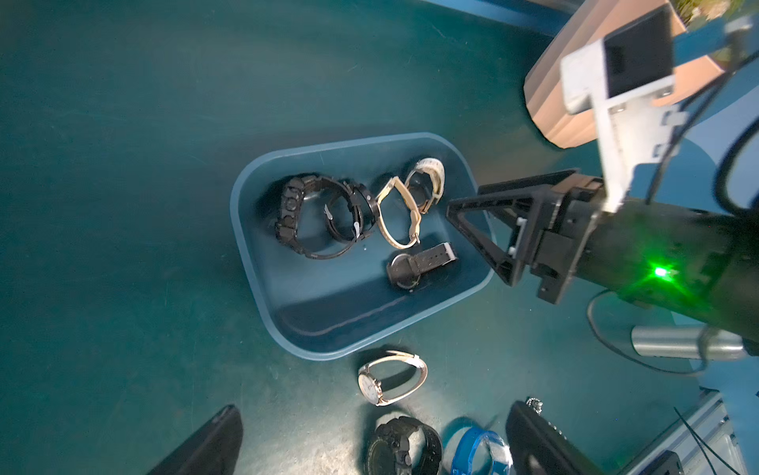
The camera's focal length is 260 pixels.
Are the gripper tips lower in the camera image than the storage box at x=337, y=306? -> yes
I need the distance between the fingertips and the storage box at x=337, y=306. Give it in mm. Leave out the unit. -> 176
